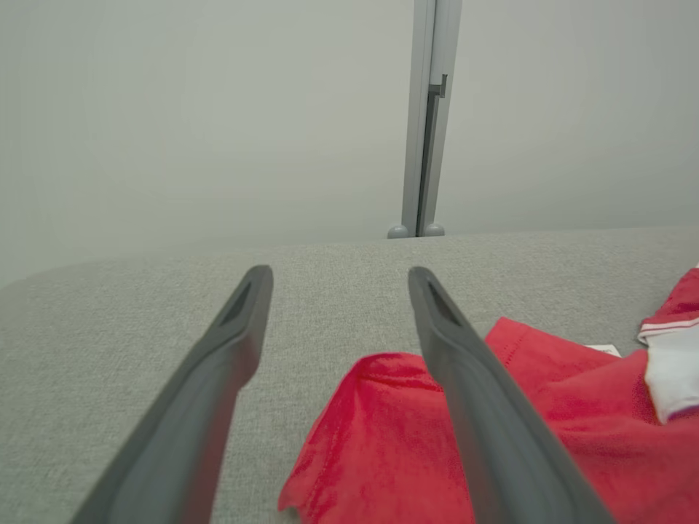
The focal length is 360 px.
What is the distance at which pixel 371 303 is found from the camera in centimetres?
28.0

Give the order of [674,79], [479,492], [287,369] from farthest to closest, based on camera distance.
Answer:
1. [674,79]
2. [287,369]
3. [479,492]

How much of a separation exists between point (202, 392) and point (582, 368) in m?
0.20

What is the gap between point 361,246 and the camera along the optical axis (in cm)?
37.4

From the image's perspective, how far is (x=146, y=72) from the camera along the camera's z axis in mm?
509

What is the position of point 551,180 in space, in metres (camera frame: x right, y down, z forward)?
(0.373, -0.150, 0.646)

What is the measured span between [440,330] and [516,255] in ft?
0.98

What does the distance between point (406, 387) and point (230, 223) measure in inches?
21.56

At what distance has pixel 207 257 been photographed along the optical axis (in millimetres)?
369

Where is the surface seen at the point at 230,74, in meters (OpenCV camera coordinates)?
(-0.178, -0.280, 0.520)

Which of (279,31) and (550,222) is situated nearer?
(279,31)

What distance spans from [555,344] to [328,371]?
137mm

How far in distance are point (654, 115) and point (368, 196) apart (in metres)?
0.52

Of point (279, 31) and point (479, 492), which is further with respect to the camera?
point (279, 31)

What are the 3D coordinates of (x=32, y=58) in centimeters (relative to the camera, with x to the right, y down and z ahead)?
(-46.0, -29.5, 48.4)

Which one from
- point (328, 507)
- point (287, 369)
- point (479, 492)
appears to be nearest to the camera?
point (479, 492)

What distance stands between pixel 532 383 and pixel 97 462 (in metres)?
0.23

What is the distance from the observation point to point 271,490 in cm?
16.7

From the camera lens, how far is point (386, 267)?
0.33 meters

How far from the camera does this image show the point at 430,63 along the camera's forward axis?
54.1 centimetres

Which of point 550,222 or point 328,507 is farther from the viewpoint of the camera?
point 550,222

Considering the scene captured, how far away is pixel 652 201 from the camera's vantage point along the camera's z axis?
2.234 feet

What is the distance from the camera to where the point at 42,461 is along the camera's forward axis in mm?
181
